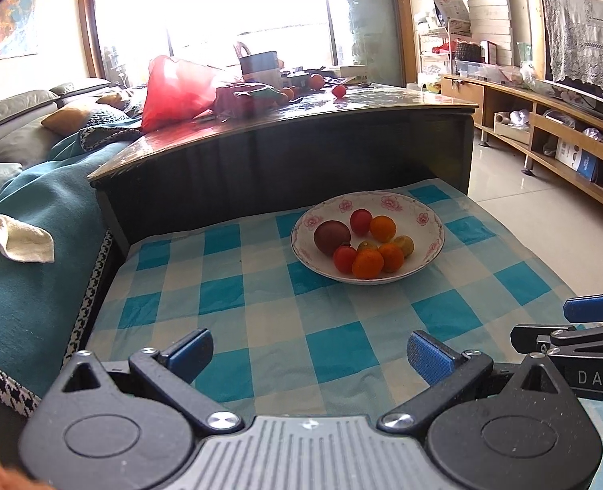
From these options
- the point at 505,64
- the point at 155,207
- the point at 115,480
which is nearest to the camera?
the point at 115,480

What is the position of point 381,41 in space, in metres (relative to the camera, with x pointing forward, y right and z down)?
(2.320, 0.755, -1.984)

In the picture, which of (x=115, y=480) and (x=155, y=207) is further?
(x=155, y=207)

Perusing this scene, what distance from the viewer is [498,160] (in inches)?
49.13

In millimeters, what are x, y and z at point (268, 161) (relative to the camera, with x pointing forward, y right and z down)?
(421, -48, -122)

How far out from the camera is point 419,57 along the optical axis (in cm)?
194.4

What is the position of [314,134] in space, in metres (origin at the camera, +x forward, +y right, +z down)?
(0.408, 0.018, -0.160)

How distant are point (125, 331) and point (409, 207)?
0.40 metres

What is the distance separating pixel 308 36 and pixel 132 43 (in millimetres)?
1630

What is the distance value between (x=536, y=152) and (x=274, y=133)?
1.28 metres

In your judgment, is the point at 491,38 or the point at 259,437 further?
the point at 491,38

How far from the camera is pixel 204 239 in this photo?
1.426 ft

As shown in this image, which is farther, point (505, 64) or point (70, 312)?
point (505, 64)

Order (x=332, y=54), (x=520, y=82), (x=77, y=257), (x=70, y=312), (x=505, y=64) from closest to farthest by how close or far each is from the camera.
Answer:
(x=70, y=312) → (x=77, y=257) → (x=520, y=82) → (x=505, y=64) → (x=332, y=54)

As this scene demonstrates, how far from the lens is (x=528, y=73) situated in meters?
0.99

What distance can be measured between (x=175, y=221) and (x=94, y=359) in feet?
1.32

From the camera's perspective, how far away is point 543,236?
2.400 ft

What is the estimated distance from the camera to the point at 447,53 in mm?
1587

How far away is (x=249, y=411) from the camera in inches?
8.57

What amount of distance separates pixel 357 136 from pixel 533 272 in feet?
1.02

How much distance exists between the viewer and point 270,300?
323mm

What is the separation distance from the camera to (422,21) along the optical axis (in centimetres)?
165.8

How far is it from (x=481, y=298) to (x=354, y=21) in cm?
290.0
